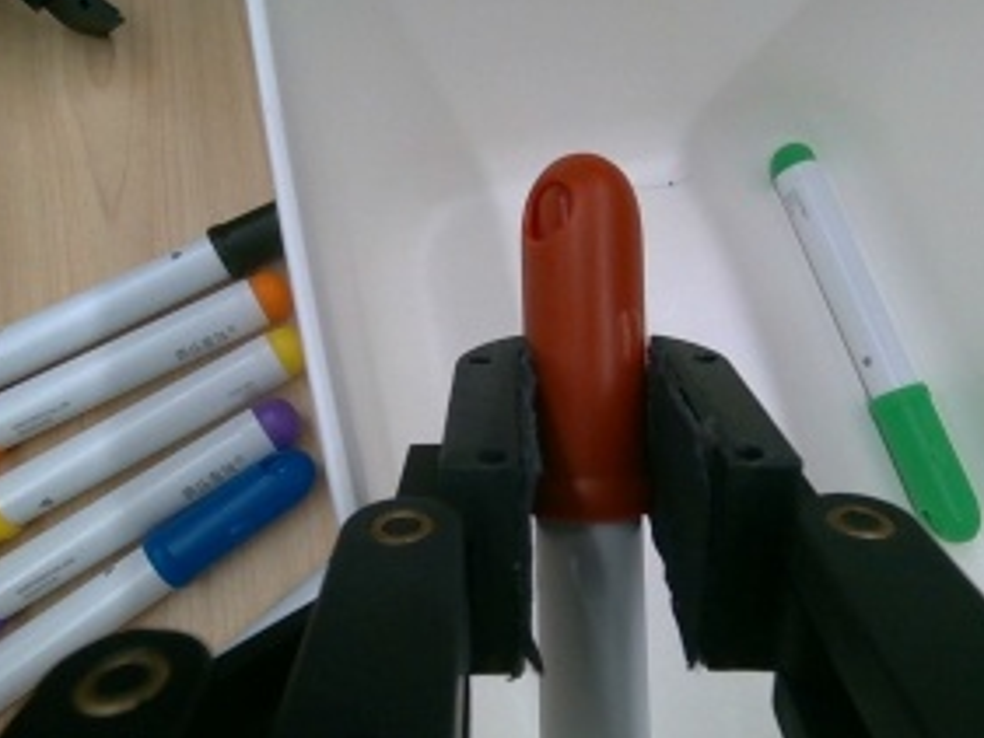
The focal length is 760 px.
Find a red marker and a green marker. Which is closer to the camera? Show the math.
Red marker: pixel (583, 337), depth ≈ 9.9 cm
Green marker: pixel (873, 337), depth ≈ 23.1 cm
Depths: 9.9 < 23.1
Closer to the camera: red marker
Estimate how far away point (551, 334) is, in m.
0.101
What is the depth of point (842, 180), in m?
0.246
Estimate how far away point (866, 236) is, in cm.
24.2
